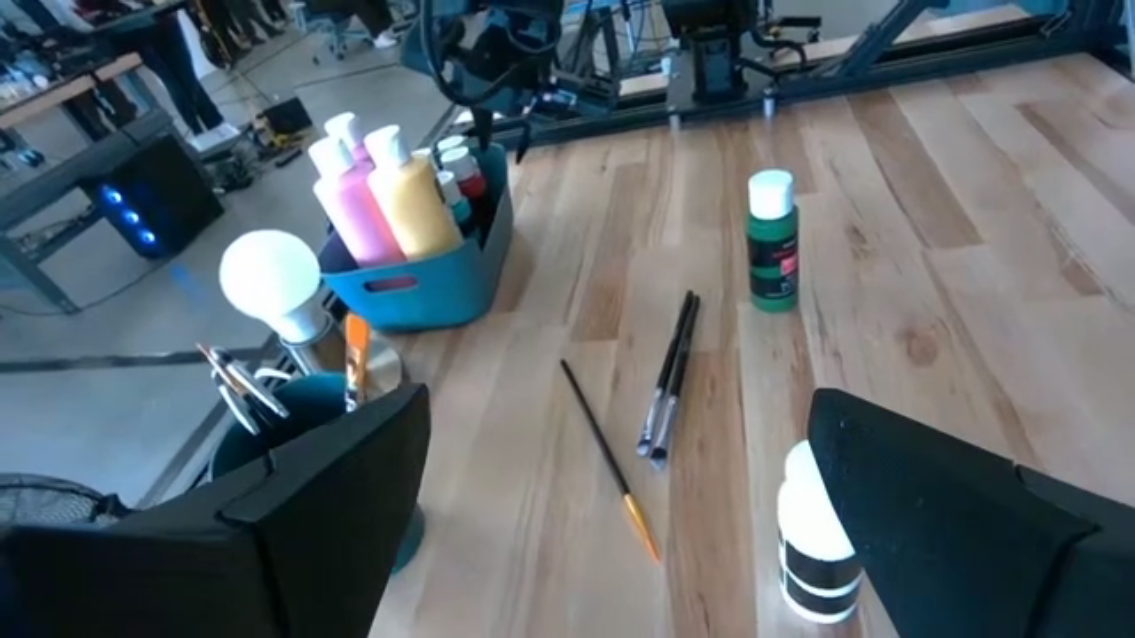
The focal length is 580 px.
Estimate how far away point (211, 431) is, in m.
1.877
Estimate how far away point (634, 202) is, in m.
0.583
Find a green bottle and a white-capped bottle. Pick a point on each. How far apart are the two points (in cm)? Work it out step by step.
Green bottle: pixel (772, 240), depth ≈ 37.6 cm
White-capped bottle: pixel (816, 530), depth ≈ 21.4 cm
Gap in the image plane ≈ 13.8 cm
Depth gap = 37.6 - 21.4 = 16.2 cm
Distance = √(gap in the image plane² + depth gap²) = √(13.8² + 16.2²) = 21.3 cm
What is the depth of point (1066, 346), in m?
0.332
